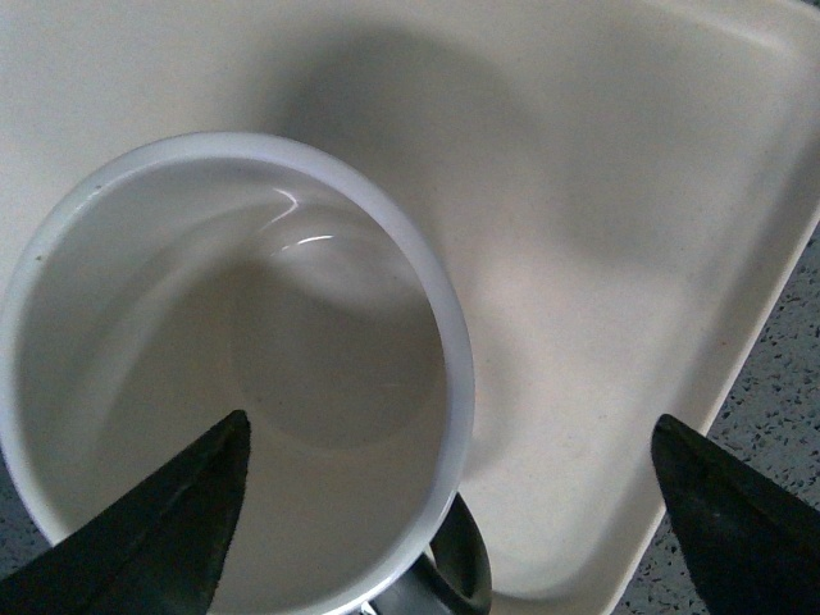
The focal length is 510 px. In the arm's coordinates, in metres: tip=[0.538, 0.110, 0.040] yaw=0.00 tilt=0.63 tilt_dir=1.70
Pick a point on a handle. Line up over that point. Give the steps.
Handle: at (454, 586)
Going straight down, the gripper lands at: (450, 428)
Gap right in the image ≈ 0.001 m
Gap up in the image ≈ -0.036 m
Image right, in the arm's axes = (cos(yaw), sin(yaw)) = (cos(0.00), sin(0.00)) = (1.000, 0.000)
Image up, in the arm's axes = (-sin(yaw), cos(yaw)) = (0.000, 1.000)
Move = gap right * image right + gap up * image up = 0.001 * (1.000, 0.000) + (-0.036) * (0.000, 1.000) = (0.001, -0.036) m
New position = tip + move = (0.538, 0.110) + (0.001, -0.036) = (0.539, 0.074) m
Length of the move = sqrt(0.001^2 + (-0.036)^2) = 0.036 m
Lined up to begin with (within 0.02 m)? 0.036 >= 0.02, so no
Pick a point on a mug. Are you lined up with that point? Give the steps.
Mug: at (221, 272)
Going straight down, the gripper lands at: (450, 428)
Gap right in the image ≈ -0.072 m
Gap up in the image ≈ 0.040 m
Image right, in the arm's axes = (cos(yaw), sin(yaw)) = (cos(0.00), sin(0.00)) = (1.000, 0.000)
Image up, in the arm's axes = (-sin(yaw), cos(yaw)) = (0.000, 1.000)
Move = gap right * image right + gap up * image up = -0.072 * (1.000, 0.000) + 0.040 * (0.000, 1.000) = (-0.072, 0.040) m
New position = tip + move = (0.538, 0.110) + (-0.072, 0.040) = (0.466, 0.150) m
Length of the move = sqrt((-0.072)^2 + 0.040^2) = 0.082 m
Lined up (within 0.02 m)? 0.082 >= 0.02, so no
